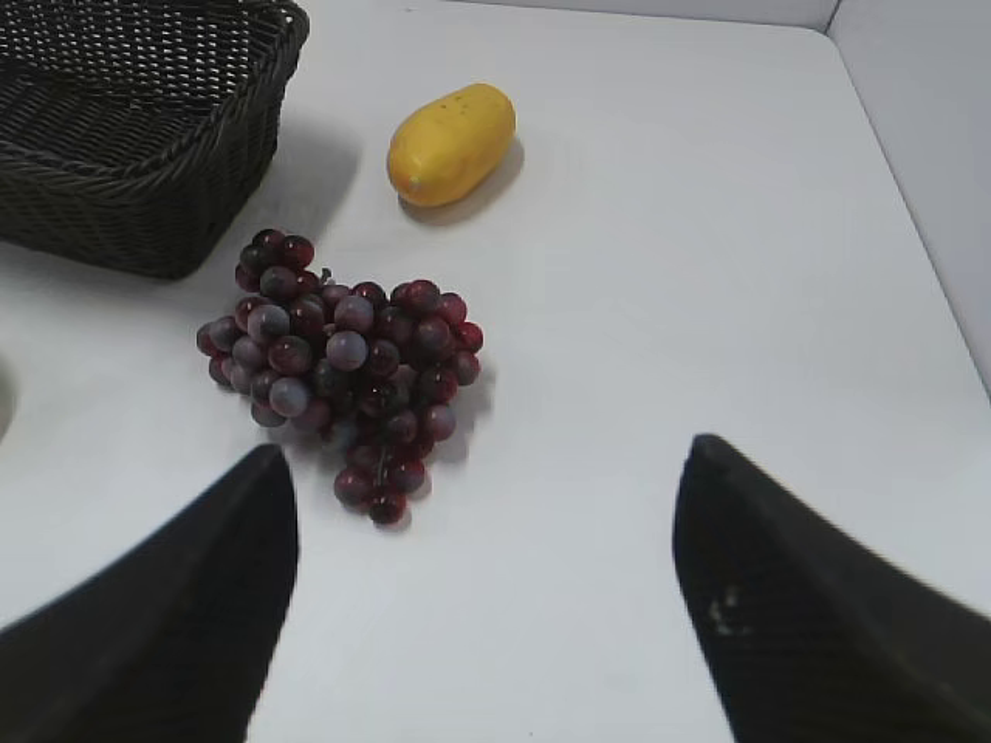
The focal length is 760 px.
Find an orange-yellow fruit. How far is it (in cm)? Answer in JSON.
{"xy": [449, 144], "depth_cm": 47.4}
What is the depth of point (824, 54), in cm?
64.1
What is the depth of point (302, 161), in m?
0.530
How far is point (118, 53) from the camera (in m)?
0.532
